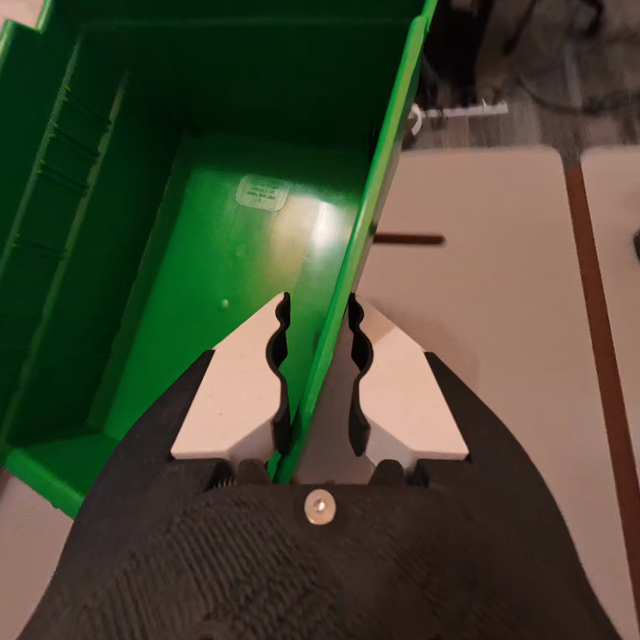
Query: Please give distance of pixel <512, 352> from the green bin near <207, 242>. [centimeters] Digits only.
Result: 33.9
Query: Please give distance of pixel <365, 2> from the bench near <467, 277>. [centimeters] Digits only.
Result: 30.2
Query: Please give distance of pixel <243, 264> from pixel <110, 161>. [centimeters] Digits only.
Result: 11.4
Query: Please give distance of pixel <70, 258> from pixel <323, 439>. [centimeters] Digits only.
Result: 28.1
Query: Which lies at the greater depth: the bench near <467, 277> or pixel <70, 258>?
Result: bench near <467, 277>
